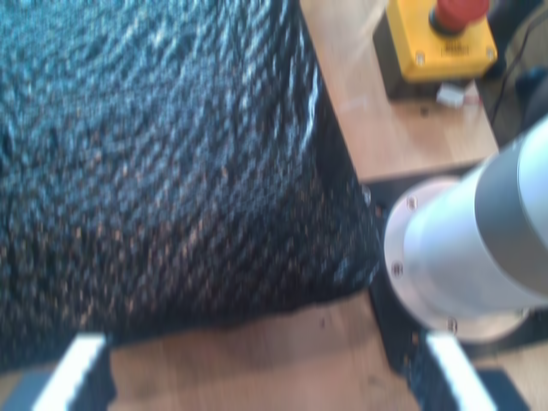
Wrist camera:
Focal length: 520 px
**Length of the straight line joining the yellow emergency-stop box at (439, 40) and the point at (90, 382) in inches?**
14.5 inches

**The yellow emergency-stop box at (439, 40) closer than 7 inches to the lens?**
no

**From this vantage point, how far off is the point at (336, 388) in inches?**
14.4 inches

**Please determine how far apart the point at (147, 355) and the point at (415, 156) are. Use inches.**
10.1 inches

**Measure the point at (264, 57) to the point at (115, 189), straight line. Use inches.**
5.1 inches

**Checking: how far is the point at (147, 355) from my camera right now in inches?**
14.0 inches

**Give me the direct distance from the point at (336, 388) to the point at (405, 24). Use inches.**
10.7 inches

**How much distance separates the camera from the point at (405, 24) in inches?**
15.7 inches

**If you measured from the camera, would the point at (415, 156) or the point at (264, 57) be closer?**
the point at (264, 57)

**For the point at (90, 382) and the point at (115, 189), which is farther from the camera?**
the point at (115, 189)

